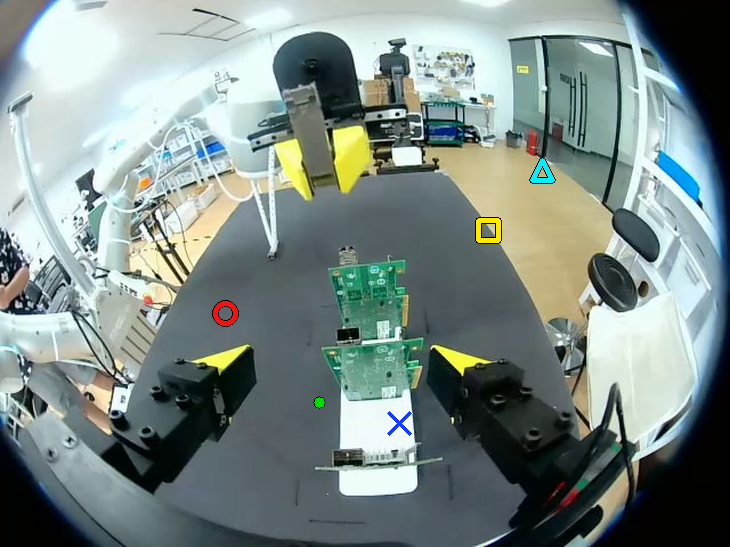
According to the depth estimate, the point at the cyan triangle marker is 240.2 centimetres from the camera.
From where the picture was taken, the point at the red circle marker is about 37.8 centimetres away.
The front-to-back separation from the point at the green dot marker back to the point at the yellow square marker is 19.1 centimetres.
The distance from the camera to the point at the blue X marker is 20.9 centimetres.
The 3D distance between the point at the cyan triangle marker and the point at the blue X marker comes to 378.6 centimetres.
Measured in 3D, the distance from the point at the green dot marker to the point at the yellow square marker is 44.4 centimetres.
